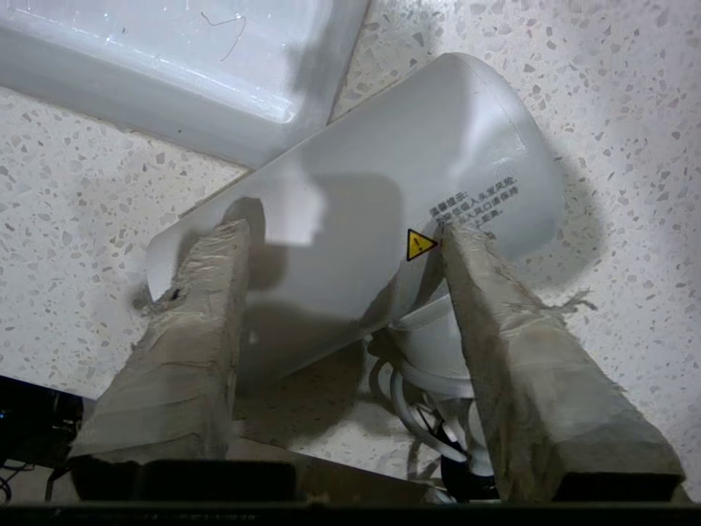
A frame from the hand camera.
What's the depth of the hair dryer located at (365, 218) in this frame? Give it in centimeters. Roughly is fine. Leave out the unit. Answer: 14
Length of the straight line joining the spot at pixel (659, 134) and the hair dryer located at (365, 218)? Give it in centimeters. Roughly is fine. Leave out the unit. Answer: 14
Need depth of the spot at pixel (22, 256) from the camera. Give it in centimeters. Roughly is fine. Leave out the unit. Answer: 19
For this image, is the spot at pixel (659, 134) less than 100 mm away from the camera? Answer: No.
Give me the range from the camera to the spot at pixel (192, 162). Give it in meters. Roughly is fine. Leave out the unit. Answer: 0.19
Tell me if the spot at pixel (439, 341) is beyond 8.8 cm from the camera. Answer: Yes.
